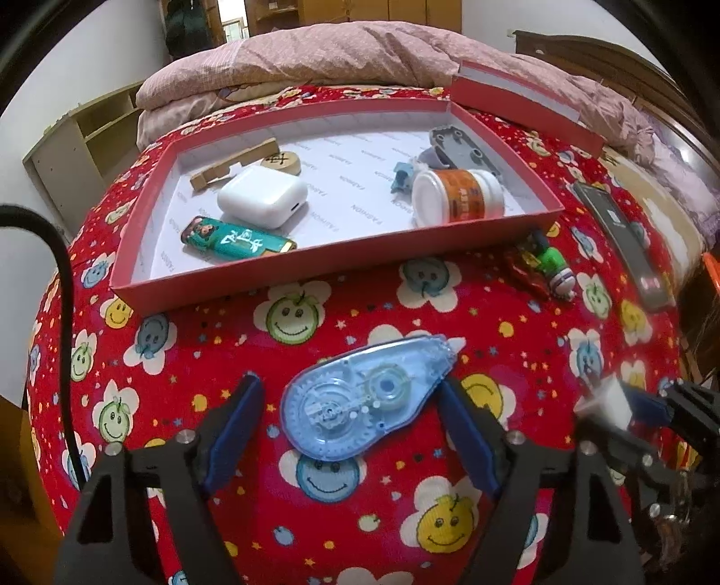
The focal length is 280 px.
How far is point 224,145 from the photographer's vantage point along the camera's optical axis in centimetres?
20.5

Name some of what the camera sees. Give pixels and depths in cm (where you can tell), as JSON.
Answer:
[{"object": "red shallow box", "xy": [315, 266], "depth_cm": 13.0}, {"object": "pink quilt", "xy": [360, 54]}, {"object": "orange-labelled jar", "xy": [459, 198], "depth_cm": 12.2}, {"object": "green lighter", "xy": [234, 239], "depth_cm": 14.3}, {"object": "blue clear correction tape", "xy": [360, 396]}, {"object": "white earbud case", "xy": [263, 200], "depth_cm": 14.6}]

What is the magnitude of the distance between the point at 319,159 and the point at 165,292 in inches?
6.07

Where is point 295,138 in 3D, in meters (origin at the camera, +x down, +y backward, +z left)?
(-0.157, -0.218, 0.048)

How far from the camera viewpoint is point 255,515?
9.0 cm

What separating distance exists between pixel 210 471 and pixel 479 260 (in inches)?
6.51

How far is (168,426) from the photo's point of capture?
0.355 feet

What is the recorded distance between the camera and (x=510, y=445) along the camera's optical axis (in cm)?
6.6

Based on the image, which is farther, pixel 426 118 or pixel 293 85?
pixel 293 85

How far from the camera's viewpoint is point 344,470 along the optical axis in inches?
3.96

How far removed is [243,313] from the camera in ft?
0.446

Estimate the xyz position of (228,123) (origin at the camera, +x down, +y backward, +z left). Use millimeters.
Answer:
(-166, -192, 108)

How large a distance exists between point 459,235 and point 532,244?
0.060 m

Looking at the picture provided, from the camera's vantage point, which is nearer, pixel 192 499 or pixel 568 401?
pixel 192 499

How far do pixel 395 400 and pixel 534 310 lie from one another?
4.01 inches

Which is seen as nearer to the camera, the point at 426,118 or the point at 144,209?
the point at 144,209

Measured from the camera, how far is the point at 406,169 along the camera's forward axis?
162 mm

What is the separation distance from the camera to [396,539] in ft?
0.276
